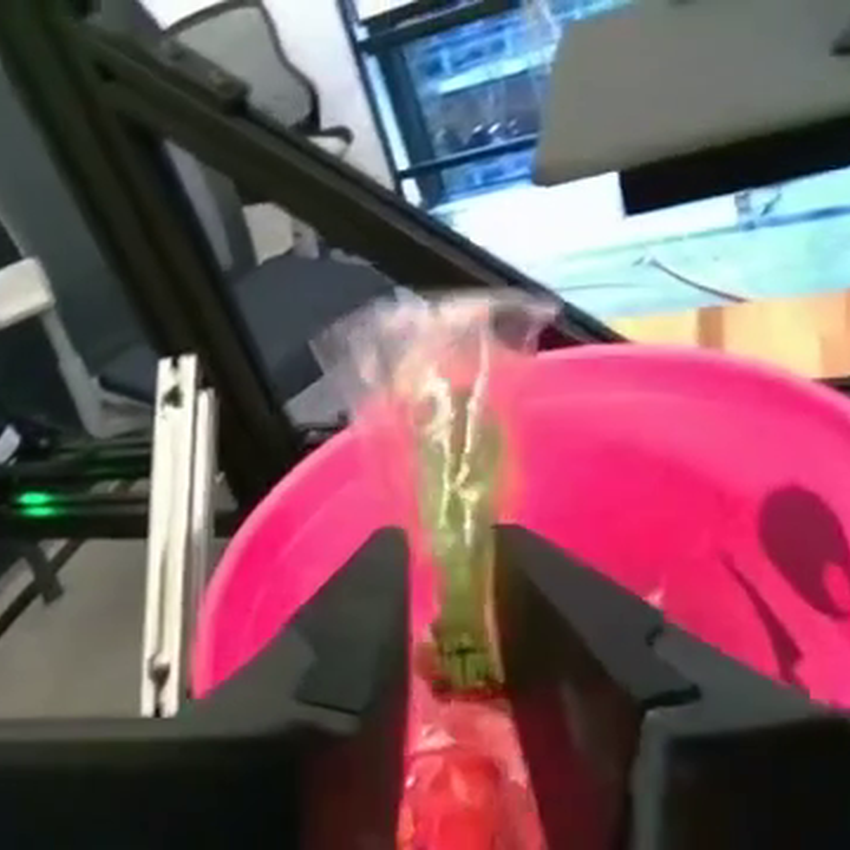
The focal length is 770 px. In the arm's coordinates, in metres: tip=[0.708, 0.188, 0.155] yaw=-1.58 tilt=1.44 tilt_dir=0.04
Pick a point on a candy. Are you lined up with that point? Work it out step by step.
Candy: at (447, 485)
Where the gripper would land if lowered straight down: (464, 556)
Offset right in the picture ≈ 0.001 m
Offset up in the picture ≈ 0.006 m
Picture right, in the arm's axes = (cos(yaw), sin(yaw)) = (cos(-1.58), sin(-1.58)) = (-0.009, -1.000)
Picture up, in the arm's axes = (-sin(yaw), cos(yaw)) = (1.000, -0.009)
Move = offset right * picture right + offset up * picture up = 0.001 * (-0.009, -1.000) + 0.006 * (1.000, -0.009) = (0.006, -0.001) m
New position = tip + move = (0.708, 0.188) + (0.006, -0.001) = (0.714, 0.187) m
Length of the move = sqrt(0.006^2 + (-0.001)^2) = 0.006 m
Lined up (within 0.02 m)? 0.006 < 0.02, so yes
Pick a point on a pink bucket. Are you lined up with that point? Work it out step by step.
Pink bucket: at (730, 544)
Where the gripper would land if lowered straight down: (464, 556)
Offset right in the picture ≈ 0.058 m
Offset up in the picture ≈ 0.076 m
Picture right, in the arm's axes = (cos(yaw), sin(yaw)) = (cos(-1.58), sin(-1.58)) = (-0.009, -1.000)
Picture up, in the arm's axes = (-sin(yaw), cos(yaw)) = (1.000, -0.009)
Move = offset right * picture right + offset up * picture up = 0.058 * (-0.009, -1.000) + 0.076 * (1.000, -0.009) = (0.075, -0.059) m
New position = tip + move = (0.708, 0.188) + (0.075, -0.059) = (0.783, 0.129) m
Length of the move = sqrt(0.075^2 + (-0.059)^2) = 0.095 m
Lined up (within 0.02 m)? 0.095 >= 0.02, so no
